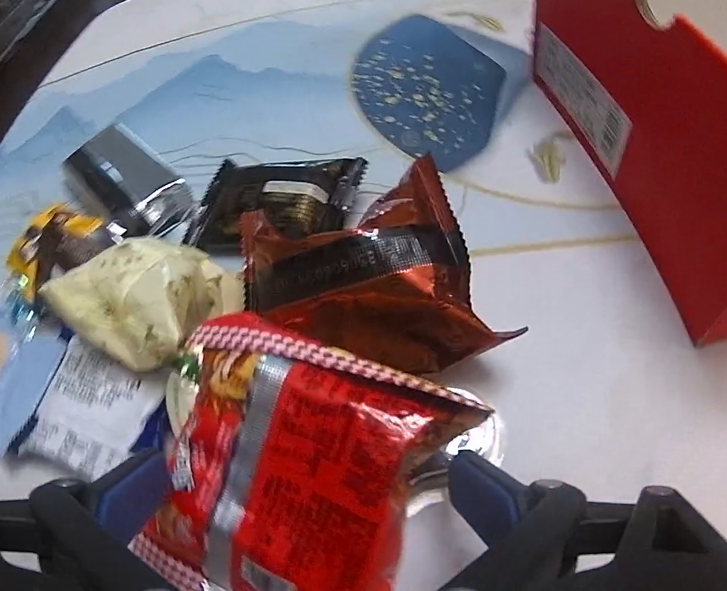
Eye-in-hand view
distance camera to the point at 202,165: 285 millimeters.
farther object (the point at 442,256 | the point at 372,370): The point at 442,256.
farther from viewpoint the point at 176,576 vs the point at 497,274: The point at 497,274.
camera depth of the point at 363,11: 376 millimeters.
